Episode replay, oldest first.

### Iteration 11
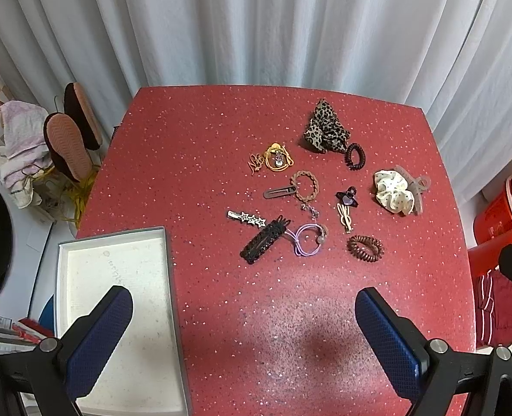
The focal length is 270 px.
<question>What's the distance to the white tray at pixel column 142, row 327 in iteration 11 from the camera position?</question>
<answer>34.9 centimeters</answer>

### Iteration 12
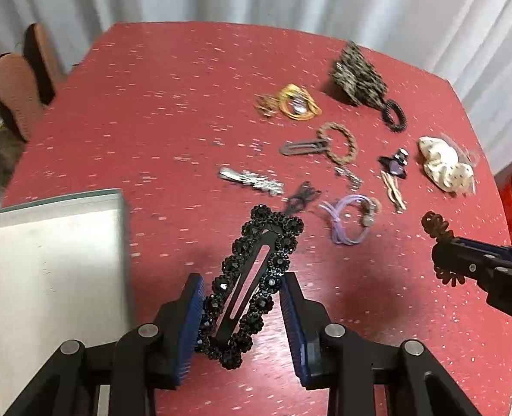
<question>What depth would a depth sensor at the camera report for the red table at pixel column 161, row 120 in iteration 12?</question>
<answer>29.7 centimeters</answer>
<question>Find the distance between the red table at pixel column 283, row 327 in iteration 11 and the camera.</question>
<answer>36.2 centimeters</answer>

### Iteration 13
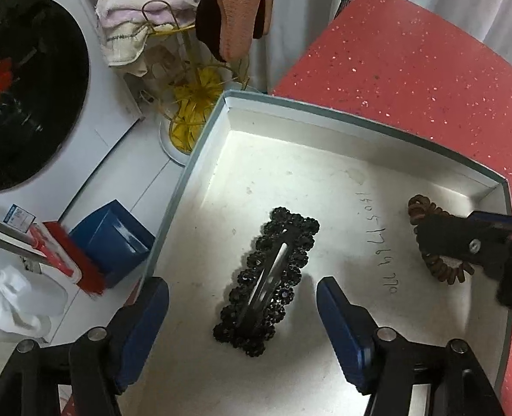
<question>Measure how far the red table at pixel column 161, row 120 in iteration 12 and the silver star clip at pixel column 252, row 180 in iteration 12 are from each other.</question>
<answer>13.8 centimeters</answer>
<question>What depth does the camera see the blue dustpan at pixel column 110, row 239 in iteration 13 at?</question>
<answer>72.3 centimeters</answer>
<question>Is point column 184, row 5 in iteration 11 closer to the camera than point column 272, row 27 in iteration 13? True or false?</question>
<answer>true</answer>
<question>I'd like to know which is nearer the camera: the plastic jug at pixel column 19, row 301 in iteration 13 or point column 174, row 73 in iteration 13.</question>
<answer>the plastic jug at pixel column 19, row 301 in iteration 13</answer>
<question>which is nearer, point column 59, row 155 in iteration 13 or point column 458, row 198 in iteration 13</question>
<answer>point column 458, row 198 in iteration 13</answer>
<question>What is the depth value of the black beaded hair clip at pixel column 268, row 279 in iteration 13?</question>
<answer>13.4 centimeters</answer>
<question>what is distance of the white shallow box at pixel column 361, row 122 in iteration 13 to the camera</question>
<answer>14.4 centimeters</answer>
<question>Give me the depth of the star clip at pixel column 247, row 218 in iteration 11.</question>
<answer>43.5 centimeters</answer>
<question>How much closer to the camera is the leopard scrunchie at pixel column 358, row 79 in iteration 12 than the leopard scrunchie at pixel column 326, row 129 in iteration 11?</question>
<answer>16.0 centimeters</answer>
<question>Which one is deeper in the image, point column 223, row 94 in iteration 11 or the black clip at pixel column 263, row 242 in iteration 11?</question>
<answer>point column 223, row 94 in iteration 11</answer>
